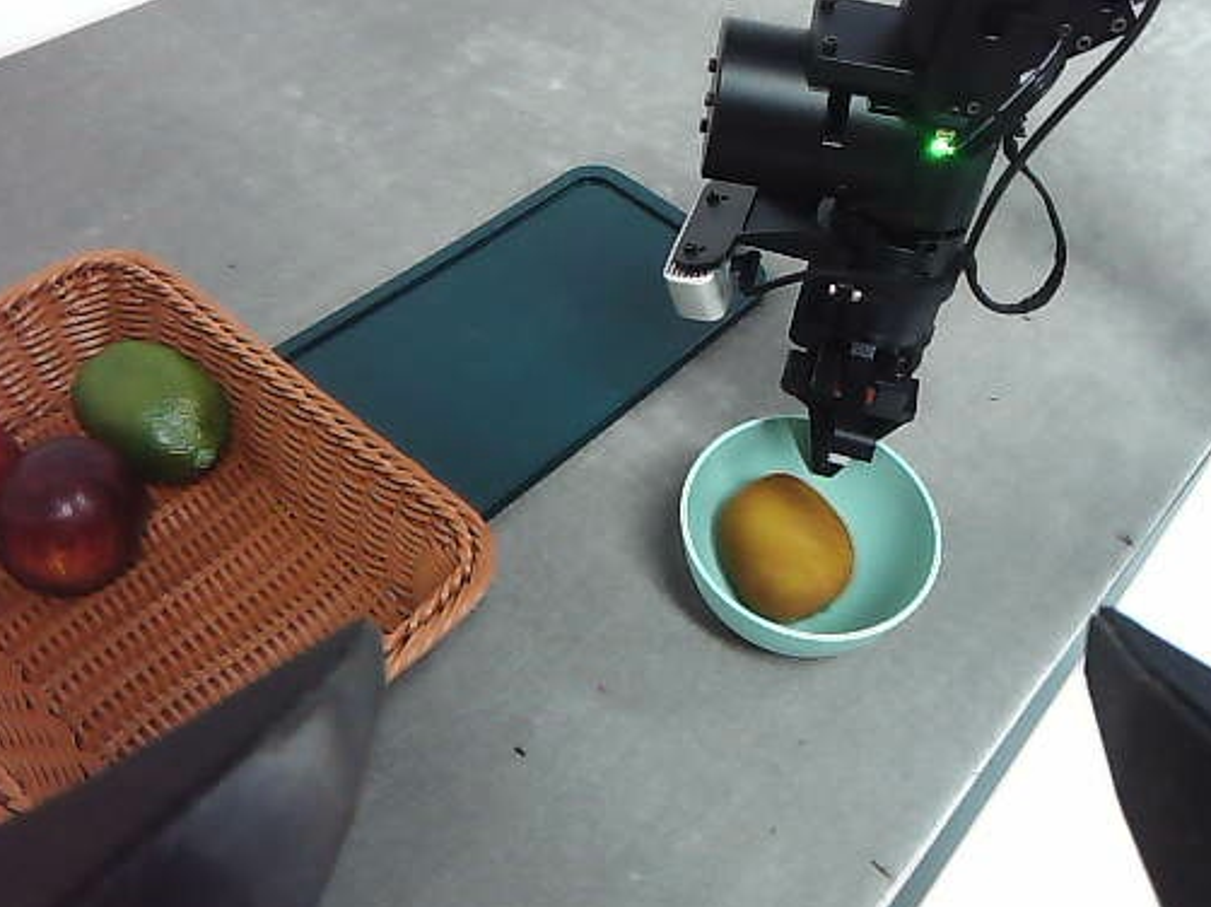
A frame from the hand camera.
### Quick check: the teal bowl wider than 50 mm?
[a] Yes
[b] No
a

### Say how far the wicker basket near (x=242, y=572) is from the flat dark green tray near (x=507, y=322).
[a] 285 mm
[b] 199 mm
b

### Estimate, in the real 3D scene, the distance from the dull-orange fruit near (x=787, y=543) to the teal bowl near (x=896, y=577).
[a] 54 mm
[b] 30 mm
a

